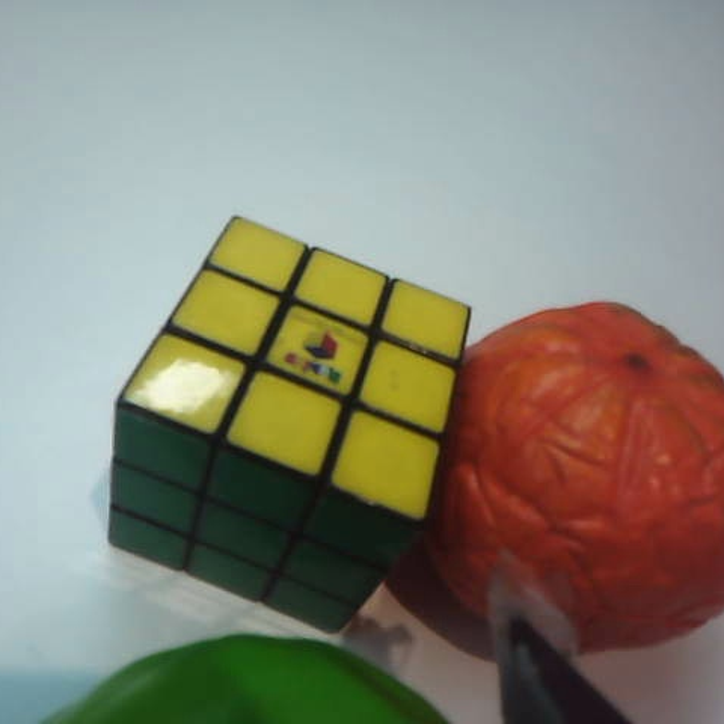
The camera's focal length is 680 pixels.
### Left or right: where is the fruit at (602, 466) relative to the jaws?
Right.

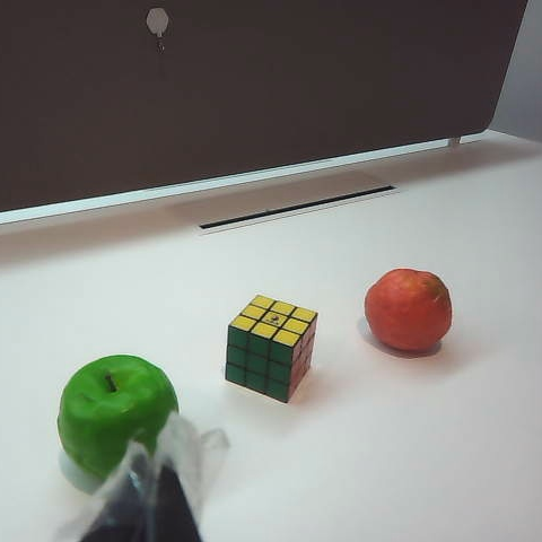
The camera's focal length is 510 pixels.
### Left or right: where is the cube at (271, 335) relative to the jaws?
Right.

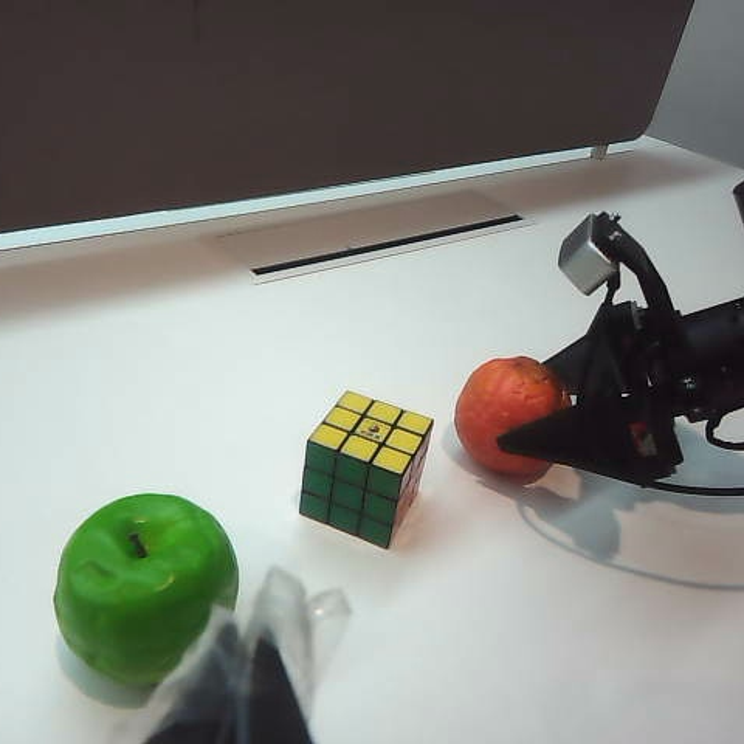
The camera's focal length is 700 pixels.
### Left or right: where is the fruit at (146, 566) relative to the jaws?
Left.

